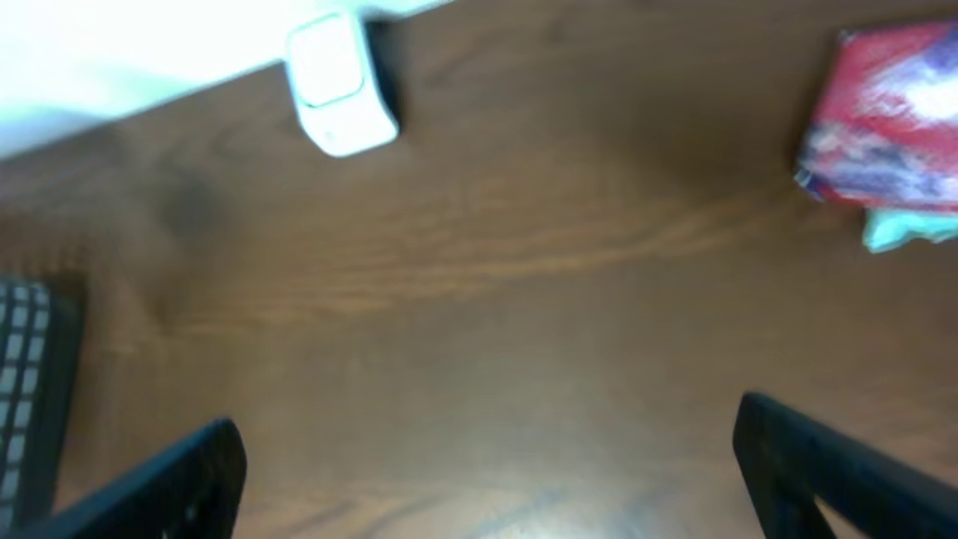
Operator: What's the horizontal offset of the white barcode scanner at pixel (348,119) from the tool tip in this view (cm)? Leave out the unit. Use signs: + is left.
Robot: 13.0
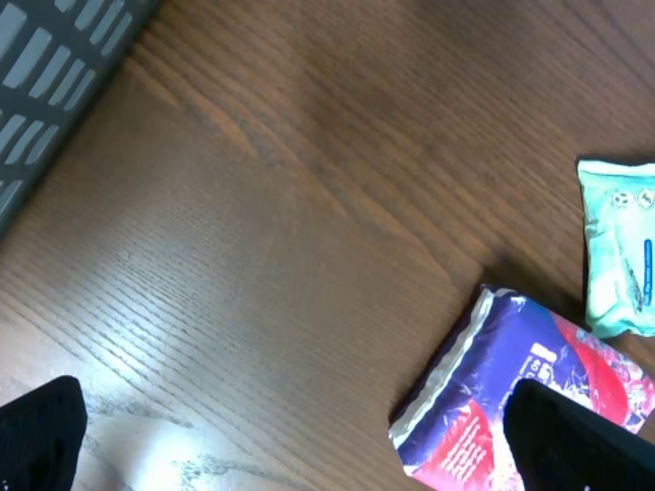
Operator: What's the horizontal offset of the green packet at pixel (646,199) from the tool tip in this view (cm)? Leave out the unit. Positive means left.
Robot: -24.4
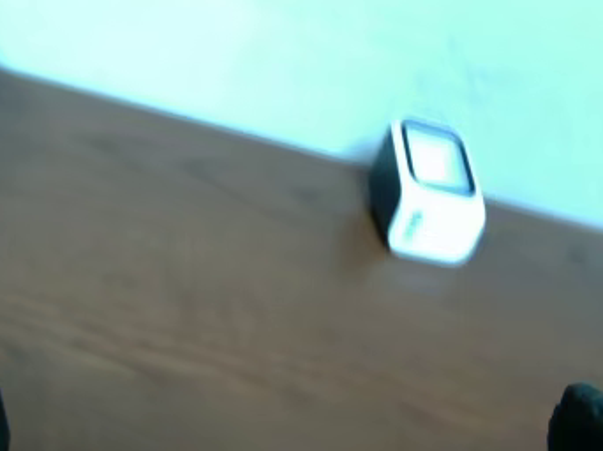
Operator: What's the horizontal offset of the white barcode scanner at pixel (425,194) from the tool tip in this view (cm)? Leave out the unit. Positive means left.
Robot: -12.9
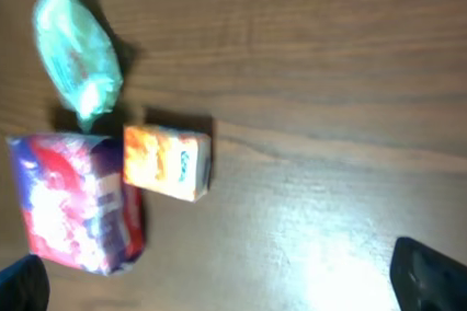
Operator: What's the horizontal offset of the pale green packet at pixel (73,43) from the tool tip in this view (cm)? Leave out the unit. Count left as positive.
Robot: 11.9
